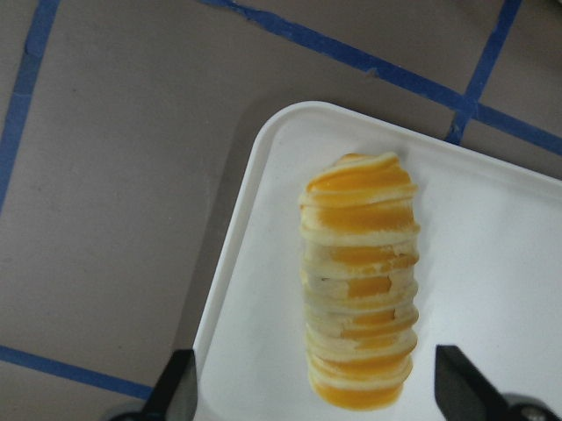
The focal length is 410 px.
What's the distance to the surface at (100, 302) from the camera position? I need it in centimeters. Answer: Approx. 25 centimeters
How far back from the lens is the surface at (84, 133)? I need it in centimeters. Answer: Approx. 23 centimeters
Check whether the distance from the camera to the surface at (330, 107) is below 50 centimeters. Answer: Yes
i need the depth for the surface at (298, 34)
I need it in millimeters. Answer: Approx. 226 millimeters
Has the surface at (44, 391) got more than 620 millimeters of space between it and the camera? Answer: No
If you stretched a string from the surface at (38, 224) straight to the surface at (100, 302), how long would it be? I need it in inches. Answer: Approx. 2 inches
